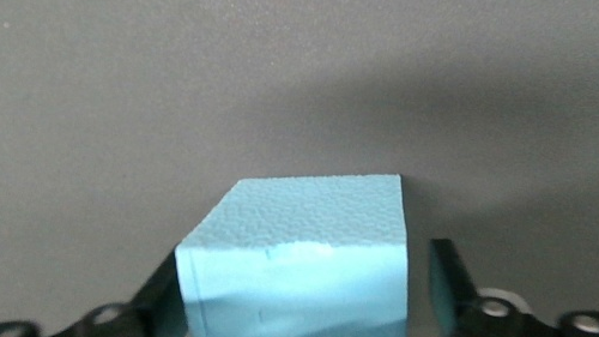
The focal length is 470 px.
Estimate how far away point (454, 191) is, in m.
0.169
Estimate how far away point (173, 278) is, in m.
0.130
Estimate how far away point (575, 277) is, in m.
0.171
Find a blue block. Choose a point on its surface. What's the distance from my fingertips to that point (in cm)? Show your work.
Where the fingertips would meet: at (317, 276), depth: about 16.4 cm
Blue block: at (292, 269), depth: about 11.1 cm
Forward = object depth - fingertip depth = 11.1 - 16.4 = -5.3 cm
Right of the fingertips: about -0.2 cm
Down from the fingertips: about -2.2 cm
Straight-line distance = sqrt(forward^2 + right^2 + down^2) = sqrt((-5.3)^2 + (-0.2)^2 + (-2.2)^2) = 5.7 cm
